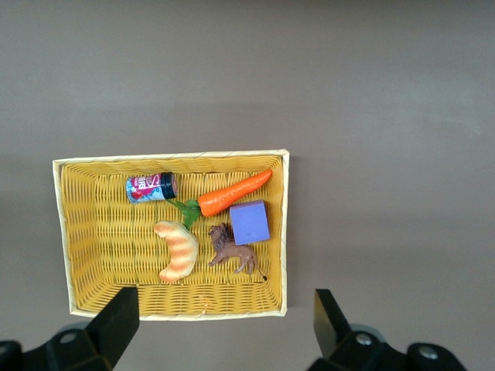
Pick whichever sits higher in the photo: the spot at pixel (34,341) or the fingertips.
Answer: The fingertips
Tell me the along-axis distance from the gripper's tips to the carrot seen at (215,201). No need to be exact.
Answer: Roughly 35 cm
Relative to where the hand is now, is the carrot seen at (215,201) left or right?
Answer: Left
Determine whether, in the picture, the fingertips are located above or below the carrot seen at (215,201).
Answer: Below
